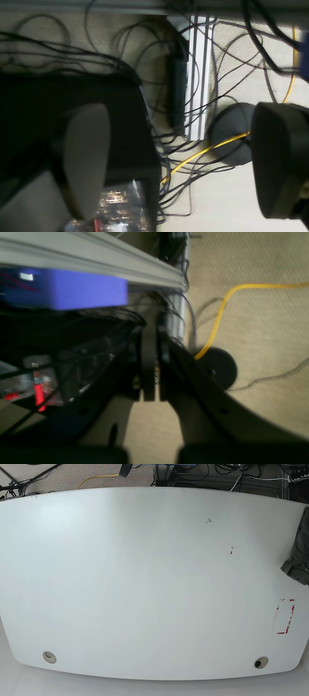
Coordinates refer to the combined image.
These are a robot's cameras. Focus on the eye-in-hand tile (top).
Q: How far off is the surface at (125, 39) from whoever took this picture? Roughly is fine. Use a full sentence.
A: The range from the camera to the surface at (125, 39) is 35 centimeters.
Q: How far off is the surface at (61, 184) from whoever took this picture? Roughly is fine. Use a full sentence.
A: The range from the camera to the surface at (61, 184) is 8 centimeters.
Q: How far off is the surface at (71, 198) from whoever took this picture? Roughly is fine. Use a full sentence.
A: The range from the camera to the surface at (71, 198) is 9 centimeters.
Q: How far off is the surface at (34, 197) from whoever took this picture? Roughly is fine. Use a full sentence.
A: The range from the camera to the surface at (34, 197) is 8 centimeters.
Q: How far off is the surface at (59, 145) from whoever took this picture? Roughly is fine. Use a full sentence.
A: The range from the camera to the surface at (59, 145) is 8 centimeters.
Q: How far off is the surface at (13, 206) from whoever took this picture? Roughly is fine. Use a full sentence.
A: The range from the camera to the surface at (13, 206) is 7 centimeters.
